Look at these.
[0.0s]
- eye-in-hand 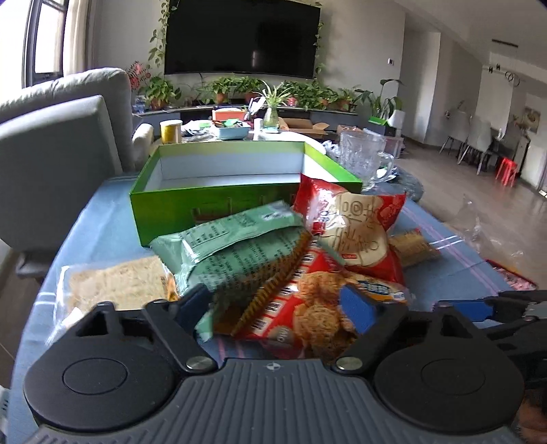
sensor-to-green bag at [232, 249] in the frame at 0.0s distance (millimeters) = 166
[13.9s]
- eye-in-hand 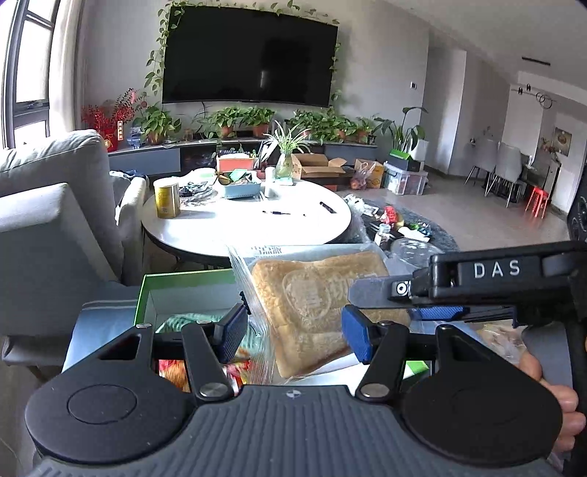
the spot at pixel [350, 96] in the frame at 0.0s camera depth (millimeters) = 2635
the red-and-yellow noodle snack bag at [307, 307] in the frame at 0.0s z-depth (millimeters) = 149
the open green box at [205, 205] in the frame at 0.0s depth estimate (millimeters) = 265
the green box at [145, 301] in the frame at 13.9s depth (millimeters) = 286
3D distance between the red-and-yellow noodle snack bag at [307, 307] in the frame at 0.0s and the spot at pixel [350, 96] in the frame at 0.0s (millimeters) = 3091
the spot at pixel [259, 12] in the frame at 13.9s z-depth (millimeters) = 1740
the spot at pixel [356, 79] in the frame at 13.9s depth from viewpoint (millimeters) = 2463
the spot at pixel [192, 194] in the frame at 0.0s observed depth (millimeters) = 255
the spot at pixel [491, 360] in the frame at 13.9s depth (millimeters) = 63
